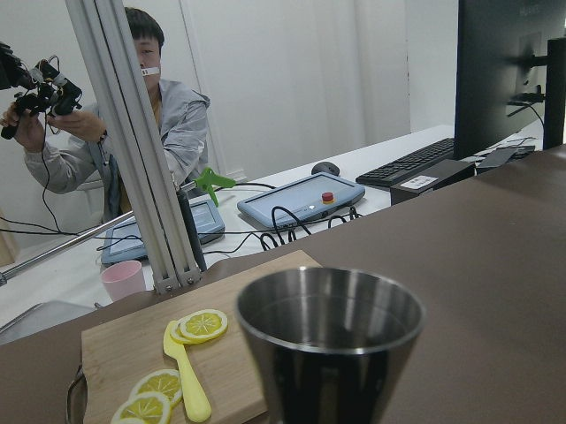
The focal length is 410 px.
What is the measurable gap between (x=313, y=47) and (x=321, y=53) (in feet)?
0.23

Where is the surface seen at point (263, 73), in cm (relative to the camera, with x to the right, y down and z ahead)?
(-12.3, -89.0, 260.1)

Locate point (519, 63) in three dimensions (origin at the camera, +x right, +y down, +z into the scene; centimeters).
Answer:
(52.4, -33.6, 90.9)

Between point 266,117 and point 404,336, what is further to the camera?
point 266,117

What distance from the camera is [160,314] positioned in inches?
21.54

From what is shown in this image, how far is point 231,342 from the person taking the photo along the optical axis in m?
0.47

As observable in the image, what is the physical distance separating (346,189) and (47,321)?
29.13 inches

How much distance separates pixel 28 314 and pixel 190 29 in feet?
6.58

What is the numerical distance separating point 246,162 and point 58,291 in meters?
1.92

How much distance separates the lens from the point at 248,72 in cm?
256.3

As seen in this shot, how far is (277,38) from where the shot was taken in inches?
101.04

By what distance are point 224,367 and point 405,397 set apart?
185 millimetres

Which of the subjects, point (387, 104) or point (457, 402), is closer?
point (457, 402)

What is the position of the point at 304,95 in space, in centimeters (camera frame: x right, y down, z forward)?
(14.2, -79.4, 275.2)

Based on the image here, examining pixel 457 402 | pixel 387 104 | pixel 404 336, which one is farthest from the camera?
pixel 387 104

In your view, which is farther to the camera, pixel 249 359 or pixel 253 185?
pixel 253 185

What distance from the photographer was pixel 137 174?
550 millimetres

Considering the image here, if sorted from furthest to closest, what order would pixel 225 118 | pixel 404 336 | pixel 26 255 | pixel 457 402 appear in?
1. pixel 225 118
2. pixel 26 255
3. pixel 457 402
4. pixel 404 336

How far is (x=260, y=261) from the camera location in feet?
2.15

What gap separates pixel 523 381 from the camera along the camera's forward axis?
0.38 m

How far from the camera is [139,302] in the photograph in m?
0.60

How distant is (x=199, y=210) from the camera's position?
3.722ft

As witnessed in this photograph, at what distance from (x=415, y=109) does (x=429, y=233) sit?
1.78 m
